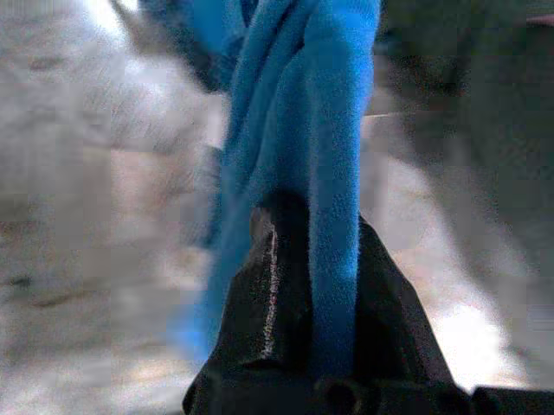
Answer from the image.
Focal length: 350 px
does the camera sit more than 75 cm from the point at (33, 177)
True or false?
True

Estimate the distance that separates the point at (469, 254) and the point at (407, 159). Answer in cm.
28.6

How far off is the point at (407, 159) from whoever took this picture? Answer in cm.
93.9

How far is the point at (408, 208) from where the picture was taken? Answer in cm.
87.3

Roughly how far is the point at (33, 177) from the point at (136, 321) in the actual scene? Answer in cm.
59.2

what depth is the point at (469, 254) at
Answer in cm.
82.4

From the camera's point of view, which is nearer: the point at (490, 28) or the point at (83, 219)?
point at (490, 28)

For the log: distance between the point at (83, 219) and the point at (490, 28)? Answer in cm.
111.5

